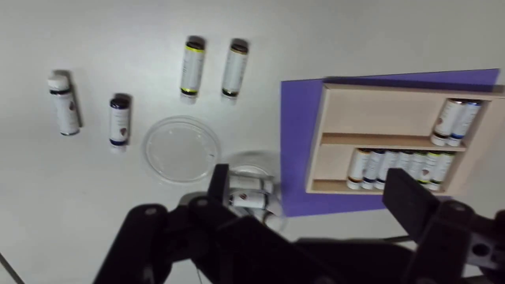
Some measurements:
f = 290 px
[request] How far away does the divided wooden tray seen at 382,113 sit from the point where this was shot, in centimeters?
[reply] Approximately 45 cm.
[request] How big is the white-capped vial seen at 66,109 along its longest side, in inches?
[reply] Approximately 3 in.
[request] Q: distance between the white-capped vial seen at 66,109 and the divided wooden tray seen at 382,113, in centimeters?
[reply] Approximately 45 cm.
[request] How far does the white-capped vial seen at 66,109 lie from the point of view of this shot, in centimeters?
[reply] Approximately 38 cm.
